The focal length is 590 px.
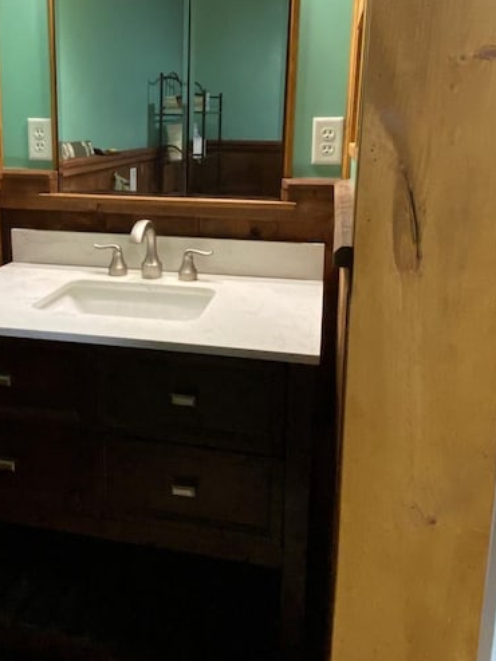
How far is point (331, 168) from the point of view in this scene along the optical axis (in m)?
1.50

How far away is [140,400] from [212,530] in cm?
30

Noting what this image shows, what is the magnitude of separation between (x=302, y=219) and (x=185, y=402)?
2.02 ft

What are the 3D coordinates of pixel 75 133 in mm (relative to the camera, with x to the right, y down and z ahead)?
(-484, -553, 1540)

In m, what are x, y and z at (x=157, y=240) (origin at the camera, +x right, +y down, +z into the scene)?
(-0.25, -0.25, 1.57)

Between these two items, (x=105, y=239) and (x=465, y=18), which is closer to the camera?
(x=465, y=18)

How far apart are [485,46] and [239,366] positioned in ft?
2.34

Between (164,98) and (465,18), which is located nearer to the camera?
(465,18)

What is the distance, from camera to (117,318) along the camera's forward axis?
1.32 metres

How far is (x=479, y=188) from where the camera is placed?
602 millimetres

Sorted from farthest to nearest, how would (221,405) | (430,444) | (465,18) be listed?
(221,405) > (430,444) > (465,18)

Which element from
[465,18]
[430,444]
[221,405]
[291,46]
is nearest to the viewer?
[465,18]

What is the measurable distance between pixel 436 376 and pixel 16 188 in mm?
1324

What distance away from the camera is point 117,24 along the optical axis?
146cm

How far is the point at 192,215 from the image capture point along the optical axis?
1551mm

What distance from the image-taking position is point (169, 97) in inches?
57.5

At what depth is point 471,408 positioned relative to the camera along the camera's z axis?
0.68 meters

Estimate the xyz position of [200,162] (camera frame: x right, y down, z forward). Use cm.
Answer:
(-13, -45, 151)

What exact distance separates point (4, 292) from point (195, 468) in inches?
24.4

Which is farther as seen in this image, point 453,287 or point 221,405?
point 221,405

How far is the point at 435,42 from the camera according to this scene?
56cm

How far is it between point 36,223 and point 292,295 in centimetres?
77

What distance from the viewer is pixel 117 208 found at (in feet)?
5.12
